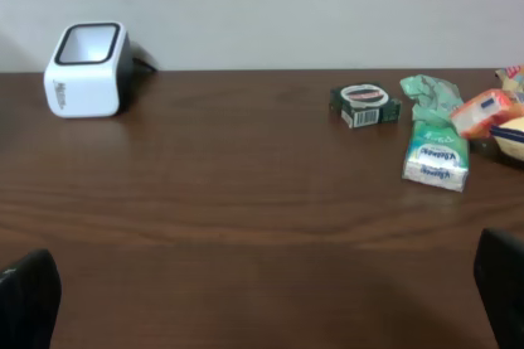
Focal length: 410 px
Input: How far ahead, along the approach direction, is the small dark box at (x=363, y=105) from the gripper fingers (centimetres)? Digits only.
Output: 35.5
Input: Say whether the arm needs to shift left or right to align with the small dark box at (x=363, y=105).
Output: right
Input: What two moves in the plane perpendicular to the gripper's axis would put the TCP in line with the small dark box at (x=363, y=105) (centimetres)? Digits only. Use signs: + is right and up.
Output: 11.8, -9.6
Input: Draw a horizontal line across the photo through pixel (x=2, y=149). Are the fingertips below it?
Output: yes
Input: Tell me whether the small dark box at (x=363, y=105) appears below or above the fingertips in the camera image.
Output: above
